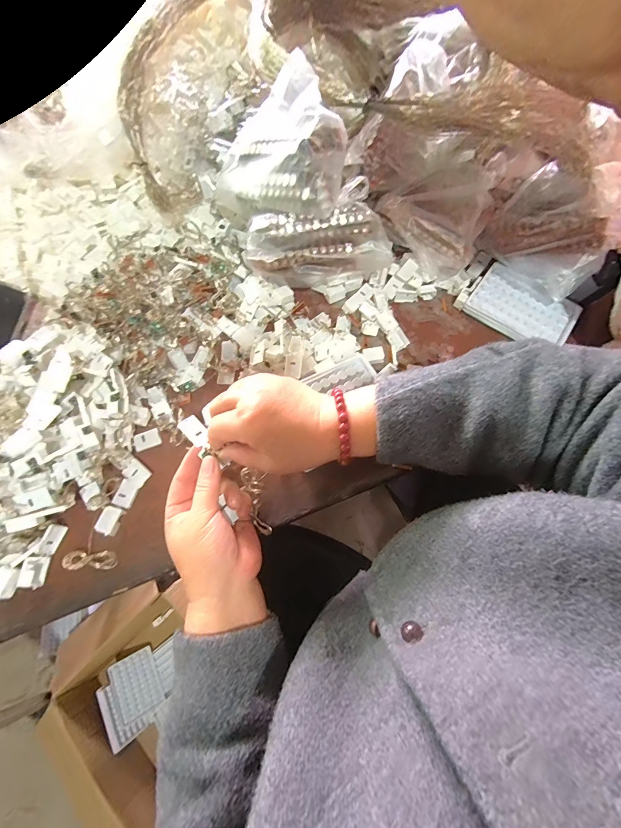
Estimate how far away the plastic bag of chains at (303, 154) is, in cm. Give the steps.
Opposite edges: (295, 48), (381, 269)
Physical span ≈ 26.9 cm
Span in pixels = √((381 - 295)² + (269 - 48)²) = 237 px
Focal length ≈ 350 px
Depth = focal length · physical span / span in pixels = 350 · 26.9 / 237 = 39.7 cm
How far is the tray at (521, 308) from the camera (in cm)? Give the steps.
Opposite edges: (475, 285), (569, 336)
Physical span ≈ 14.1 cm
Span in pixels = √((569 - 475)² + (336 - 285)²) = 107 px
Depth = focal length · physical span / span in pixels = 350 · 14.1 / 107 = 46.1 cm
